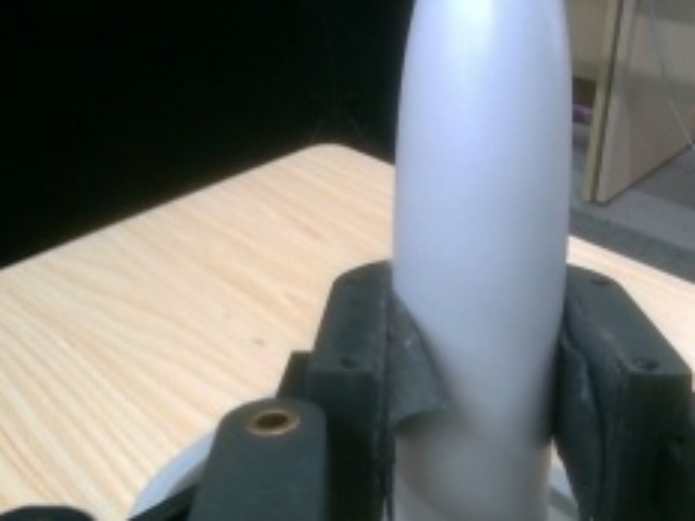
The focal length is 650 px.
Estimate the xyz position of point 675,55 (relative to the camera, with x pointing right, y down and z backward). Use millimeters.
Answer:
(800, -501, -1520)

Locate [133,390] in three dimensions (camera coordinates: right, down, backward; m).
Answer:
(-0.107, 0.066, -0.338)

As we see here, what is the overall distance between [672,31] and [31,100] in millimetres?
1443

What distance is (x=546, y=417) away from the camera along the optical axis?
92mm

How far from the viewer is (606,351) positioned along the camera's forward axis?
0.076 m

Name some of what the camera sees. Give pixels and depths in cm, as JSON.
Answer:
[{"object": "toothbrush", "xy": [480, 244], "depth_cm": 8.6}]

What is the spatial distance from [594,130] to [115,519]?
5.755 feet

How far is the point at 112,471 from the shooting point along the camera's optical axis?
0.969 feet

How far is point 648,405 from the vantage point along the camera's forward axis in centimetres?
7.0

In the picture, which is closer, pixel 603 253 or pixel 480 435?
pixel 480 435

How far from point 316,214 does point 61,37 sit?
0.309m

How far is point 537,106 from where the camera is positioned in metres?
0.085

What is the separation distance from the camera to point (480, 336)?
8.6cm

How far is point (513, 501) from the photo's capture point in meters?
0.091

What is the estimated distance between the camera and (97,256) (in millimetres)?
452

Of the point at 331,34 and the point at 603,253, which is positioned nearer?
the point at 603,253

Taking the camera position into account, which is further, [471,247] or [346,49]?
[346,49]

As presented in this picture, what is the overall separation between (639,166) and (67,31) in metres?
1.761
